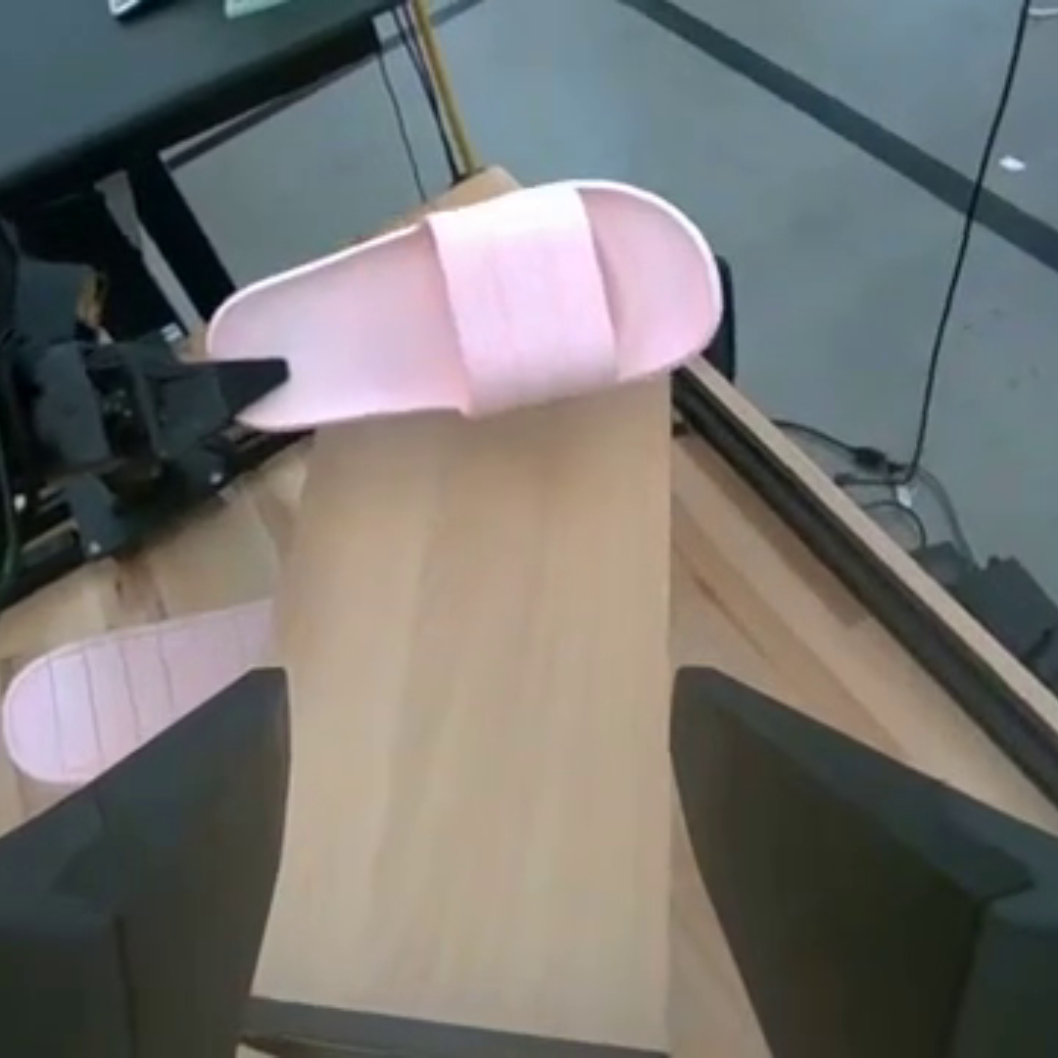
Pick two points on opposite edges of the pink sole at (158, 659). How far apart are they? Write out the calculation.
Real size ≈ 17.4 cm
Endpoints: (10, 752), (249, 603)
Size in the image = √((249 − 10)² + (752 − 603)²) = 282 px
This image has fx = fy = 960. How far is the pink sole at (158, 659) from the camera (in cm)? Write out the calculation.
Distance = focal length × real size / size in the image = 960 × 17.4 / 282 = 59.2 cm
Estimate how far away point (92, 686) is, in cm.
60.3
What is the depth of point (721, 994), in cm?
46.8
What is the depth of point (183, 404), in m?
0.480
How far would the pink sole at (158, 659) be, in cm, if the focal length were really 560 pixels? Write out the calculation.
Distance = focal length × real size / size in the image = 560 × 17.4 / 282 = 34.6 cm
